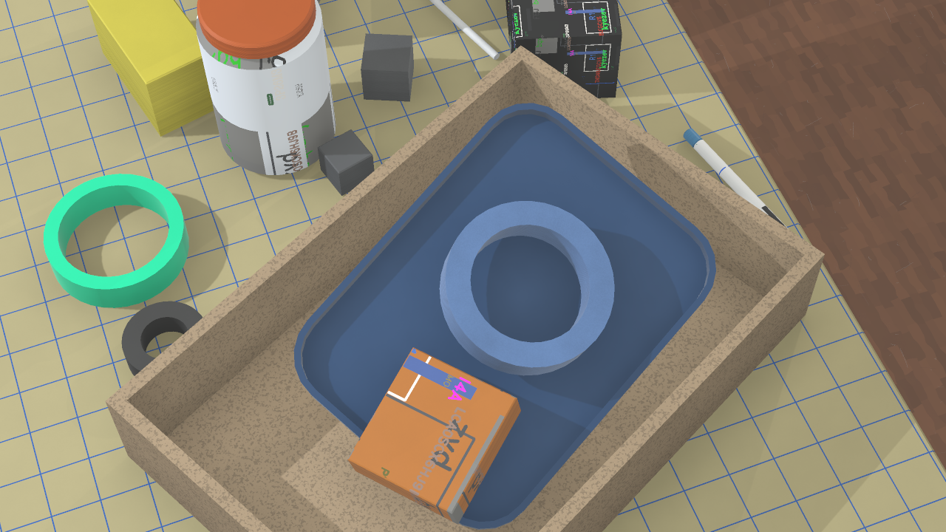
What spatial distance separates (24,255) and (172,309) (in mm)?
128

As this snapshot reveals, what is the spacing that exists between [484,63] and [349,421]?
1.108ft

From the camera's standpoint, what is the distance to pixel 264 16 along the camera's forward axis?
106.4 centimetres

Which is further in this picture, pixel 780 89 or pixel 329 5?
pixel 780 89

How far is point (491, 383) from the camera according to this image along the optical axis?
103.2cm

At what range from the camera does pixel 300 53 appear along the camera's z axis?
3.515 feet

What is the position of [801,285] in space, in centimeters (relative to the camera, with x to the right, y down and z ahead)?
(21.1, 1.3, 104.2)

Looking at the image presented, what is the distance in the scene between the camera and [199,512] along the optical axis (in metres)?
1.004

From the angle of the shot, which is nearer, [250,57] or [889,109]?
[250,57]

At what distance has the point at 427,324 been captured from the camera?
1.039 metres

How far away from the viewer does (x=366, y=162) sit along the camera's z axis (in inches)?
45.17

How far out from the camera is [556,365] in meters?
1.004

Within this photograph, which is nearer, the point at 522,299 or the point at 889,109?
the point at 522,299

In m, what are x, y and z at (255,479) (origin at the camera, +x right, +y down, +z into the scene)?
(-0.139, 0.136, 1.037)

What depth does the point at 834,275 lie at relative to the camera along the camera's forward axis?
1.847 m

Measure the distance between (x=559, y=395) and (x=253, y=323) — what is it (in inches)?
8.01

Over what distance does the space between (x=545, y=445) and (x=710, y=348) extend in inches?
5.55
